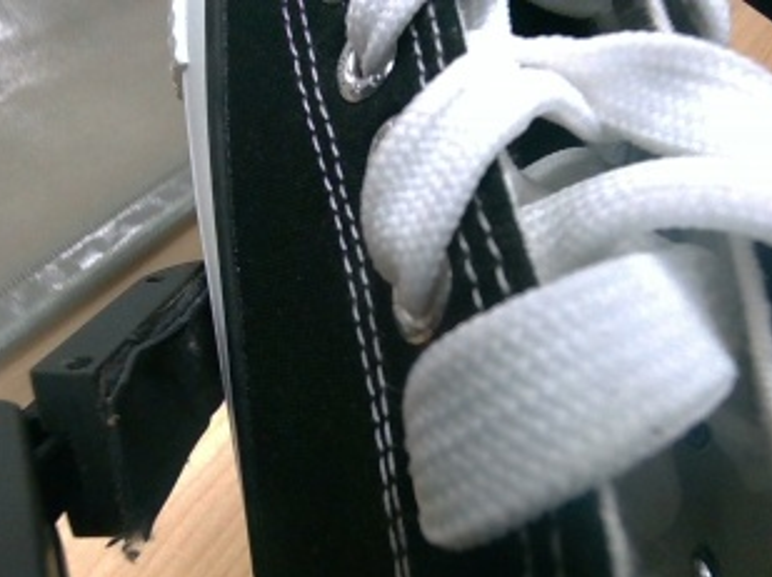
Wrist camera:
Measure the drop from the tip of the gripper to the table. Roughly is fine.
around 15 cm
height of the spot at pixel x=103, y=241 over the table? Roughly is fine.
around 0 cm
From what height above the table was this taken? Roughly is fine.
around 24 cm
